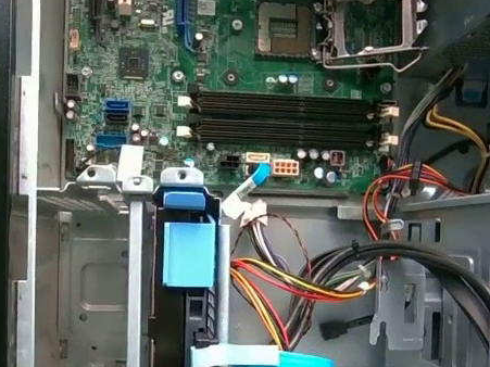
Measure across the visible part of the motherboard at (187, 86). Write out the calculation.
Physical size ≈ 24.1 cm
Opposite edges: (64, 86), (392, 86)
Size in the image = 392 − 64 = 328 px
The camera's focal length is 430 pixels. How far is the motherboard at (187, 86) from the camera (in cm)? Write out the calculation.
Depth = focal length × physical size / size in the image = 430 × 24.1 / 328 = 31.6 cm
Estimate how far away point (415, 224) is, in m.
0.295
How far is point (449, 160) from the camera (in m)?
0.337
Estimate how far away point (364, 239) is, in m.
0.337
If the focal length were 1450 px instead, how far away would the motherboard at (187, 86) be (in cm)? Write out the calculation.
Depth = focal length × physical size / size in the image = 1450 × 24.1 / 328 = 106.5 cm
